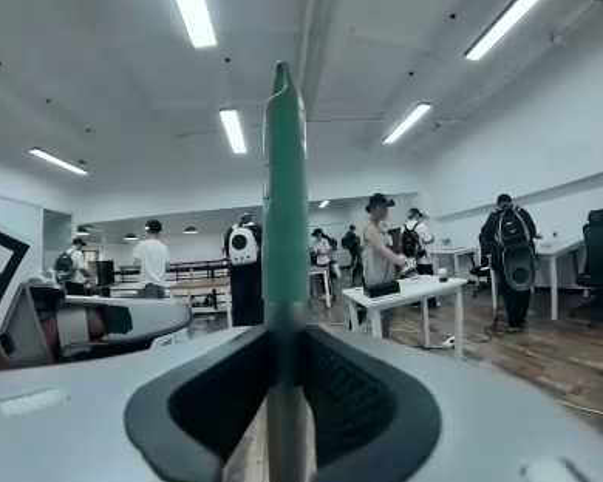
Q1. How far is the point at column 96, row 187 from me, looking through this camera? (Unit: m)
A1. 4.143 m

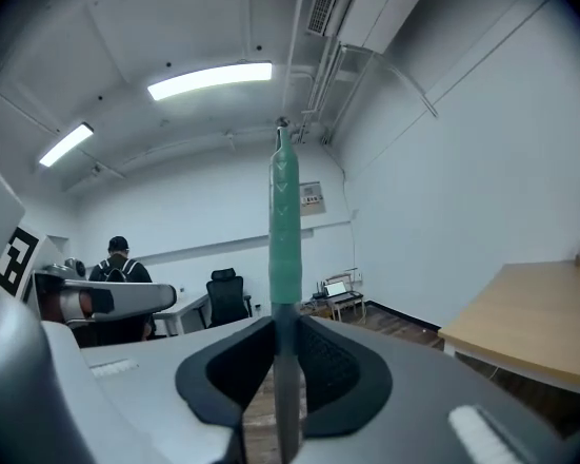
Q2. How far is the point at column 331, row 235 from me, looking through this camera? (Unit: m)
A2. 2.549 m

